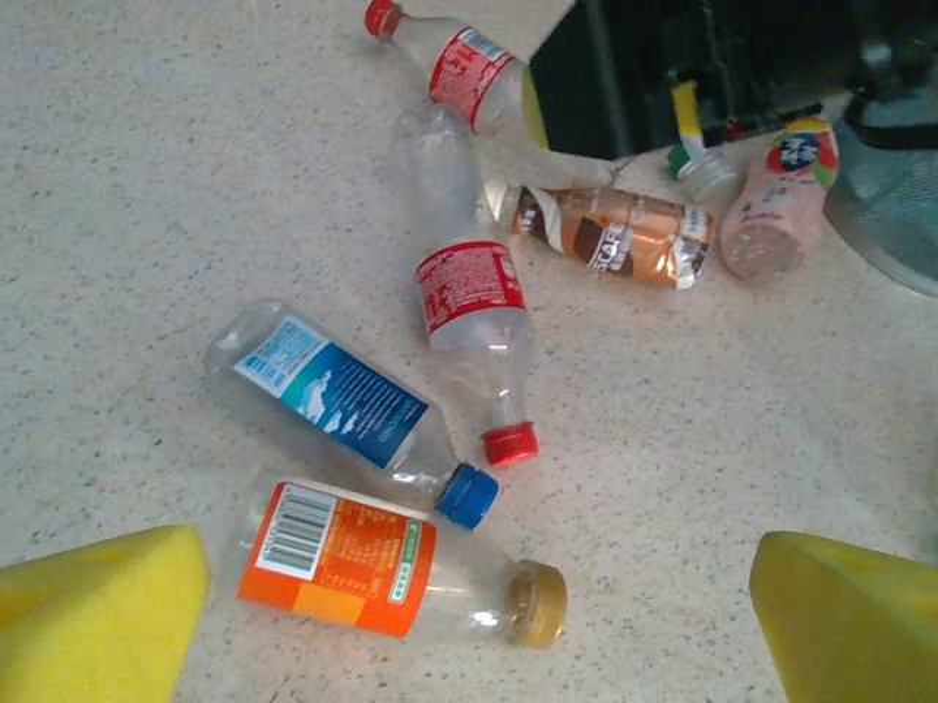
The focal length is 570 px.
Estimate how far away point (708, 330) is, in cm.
43.2
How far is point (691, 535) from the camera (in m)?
0.350
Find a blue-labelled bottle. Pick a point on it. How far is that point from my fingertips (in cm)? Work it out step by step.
Where the fingertips would meet: pixel (476, 560), depth ≈ 9.3 cm
Blue-labelled bottle: pixel (282, 369), depth ≈ 28.0 cm
Forward = object depth - fingertip depth = 28.0 - 9.3 = 18.7 cm
Right of the fingertips ≈ -9.3 cm
Down from the fingertips ≈ -2.5 cm
Distance = √(forward² + right² + down²) = √(18.7² + (-9.3)² + (-2.5)²) = 21.0 cm
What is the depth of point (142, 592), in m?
0.078
